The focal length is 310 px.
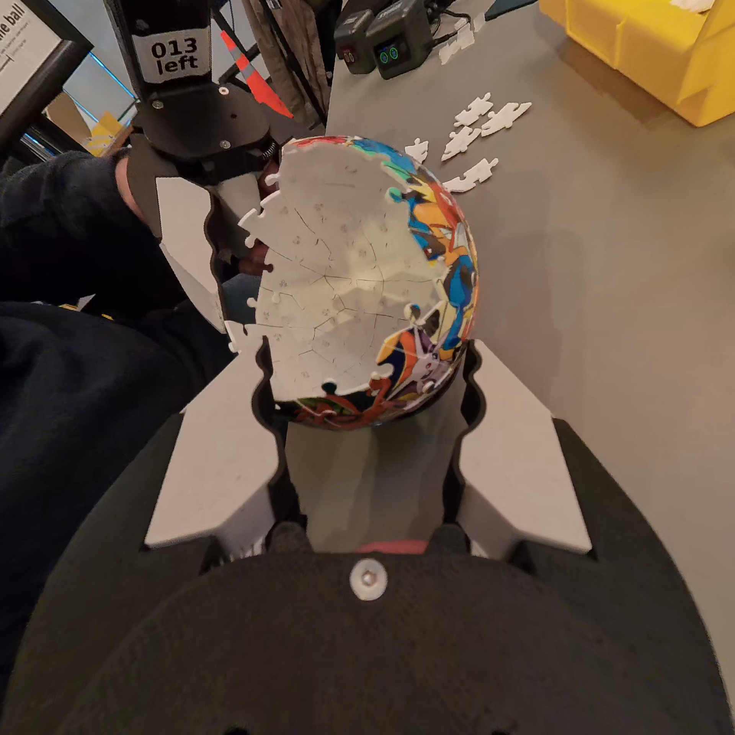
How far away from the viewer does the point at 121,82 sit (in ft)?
10.749

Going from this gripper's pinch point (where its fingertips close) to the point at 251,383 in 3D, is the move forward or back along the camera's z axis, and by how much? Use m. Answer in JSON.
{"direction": "back", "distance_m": 0.053}

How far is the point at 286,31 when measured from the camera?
1451 millimetres

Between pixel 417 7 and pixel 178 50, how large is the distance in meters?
0.404

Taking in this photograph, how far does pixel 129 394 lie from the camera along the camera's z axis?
0.735ft

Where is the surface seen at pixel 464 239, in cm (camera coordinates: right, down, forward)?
(3.7, -4.8, 11.6)

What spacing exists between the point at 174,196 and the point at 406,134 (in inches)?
11.13

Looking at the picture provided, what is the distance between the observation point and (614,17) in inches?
7.11

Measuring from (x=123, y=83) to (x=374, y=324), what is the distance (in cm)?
513.3

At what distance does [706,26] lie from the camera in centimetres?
13.4

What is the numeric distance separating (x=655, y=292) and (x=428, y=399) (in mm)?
125

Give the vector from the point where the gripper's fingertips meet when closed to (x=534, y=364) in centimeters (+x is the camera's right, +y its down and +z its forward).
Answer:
(8.9, 1.3, 1.3)

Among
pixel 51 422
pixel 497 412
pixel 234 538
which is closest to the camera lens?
pixel 234 538

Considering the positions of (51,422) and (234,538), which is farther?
(51,422)

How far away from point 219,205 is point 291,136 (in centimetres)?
6.6

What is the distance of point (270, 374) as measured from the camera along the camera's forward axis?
0.417 ft

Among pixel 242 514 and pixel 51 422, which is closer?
pixel 242 514

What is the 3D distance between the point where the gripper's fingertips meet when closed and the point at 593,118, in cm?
23.7

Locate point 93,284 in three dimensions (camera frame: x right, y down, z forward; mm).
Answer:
(-268, -81, 302)

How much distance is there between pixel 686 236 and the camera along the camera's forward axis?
15.5cm

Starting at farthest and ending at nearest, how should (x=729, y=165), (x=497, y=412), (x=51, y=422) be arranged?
(x=51, y=422) > (x=729, y=165) > (x=497, y=412)

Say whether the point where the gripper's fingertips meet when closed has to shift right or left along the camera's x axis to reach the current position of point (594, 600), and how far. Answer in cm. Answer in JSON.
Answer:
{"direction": "right", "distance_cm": 3.7}

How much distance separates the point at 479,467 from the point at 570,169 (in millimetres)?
237

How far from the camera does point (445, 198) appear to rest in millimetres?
118

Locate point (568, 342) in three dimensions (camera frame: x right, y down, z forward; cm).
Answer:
(10.6, -1.3, 16.2)

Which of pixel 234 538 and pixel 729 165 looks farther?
pixel 729 165

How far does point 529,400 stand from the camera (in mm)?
94
